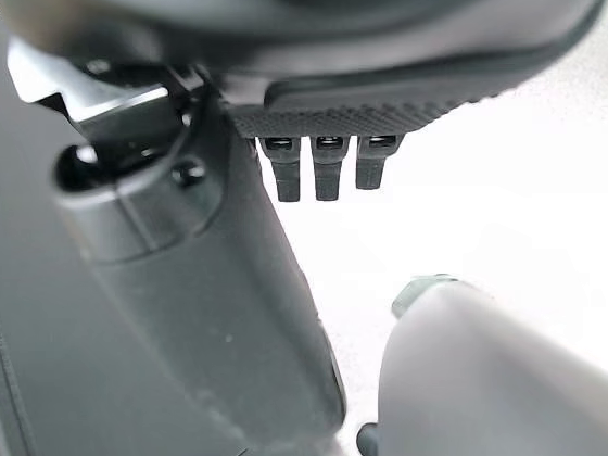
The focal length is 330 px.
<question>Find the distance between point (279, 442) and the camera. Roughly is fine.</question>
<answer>about 3 inches</answer>
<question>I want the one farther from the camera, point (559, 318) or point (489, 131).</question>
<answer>point (489, 131)</answer>
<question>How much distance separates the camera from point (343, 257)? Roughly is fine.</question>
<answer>about 24 inches</answer>
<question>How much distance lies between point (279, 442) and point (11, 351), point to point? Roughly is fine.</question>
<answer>about 15 inches</answer>
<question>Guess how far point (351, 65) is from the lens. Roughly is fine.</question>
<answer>about 2 inches</answer>
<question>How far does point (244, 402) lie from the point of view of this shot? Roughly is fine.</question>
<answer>about 3 inches</answer>
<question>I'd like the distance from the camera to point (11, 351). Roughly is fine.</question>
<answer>about 12 inches</answer>
